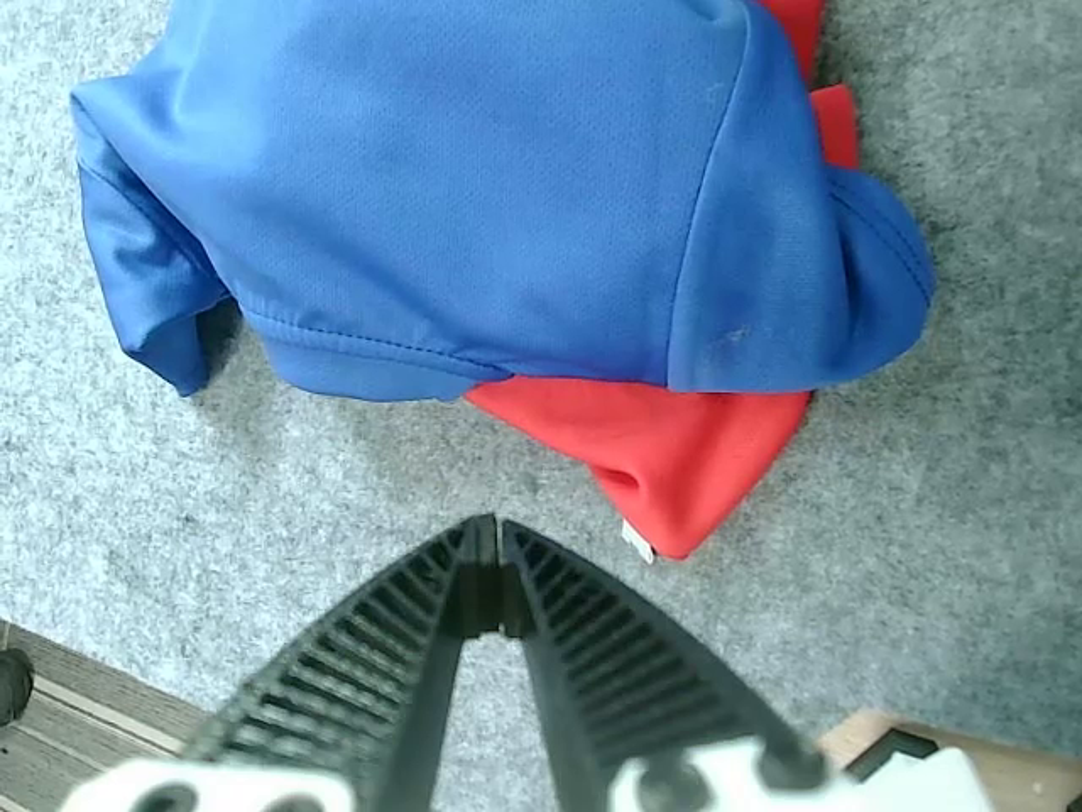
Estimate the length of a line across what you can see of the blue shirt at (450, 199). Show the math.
True size: about 26.9 cm
Edges: (83, 199), (898, 199)
Size in pixels = 898 - 83 = 815 px
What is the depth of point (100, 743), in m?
1.280
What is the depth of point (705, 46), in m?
0.175
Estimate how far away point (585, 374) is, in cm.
23.1
